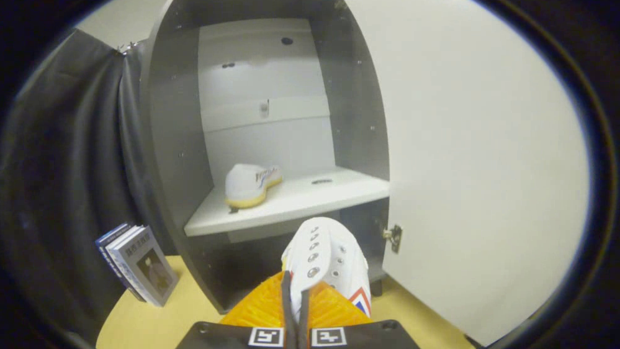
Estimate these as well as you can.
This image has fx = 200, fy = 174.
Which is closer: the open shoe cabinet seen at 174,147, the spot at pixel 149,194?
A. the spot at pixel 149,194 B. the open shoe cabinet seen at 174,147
B
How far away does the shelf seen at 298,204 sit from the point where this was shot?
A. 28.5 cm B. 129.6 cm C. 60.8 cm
A
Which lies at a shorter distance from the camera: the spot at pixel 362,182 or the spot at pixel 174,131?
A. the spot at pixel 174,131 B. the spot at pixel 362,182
A
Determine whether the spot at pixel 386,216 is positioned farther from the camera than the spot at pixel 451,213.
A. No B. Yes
B
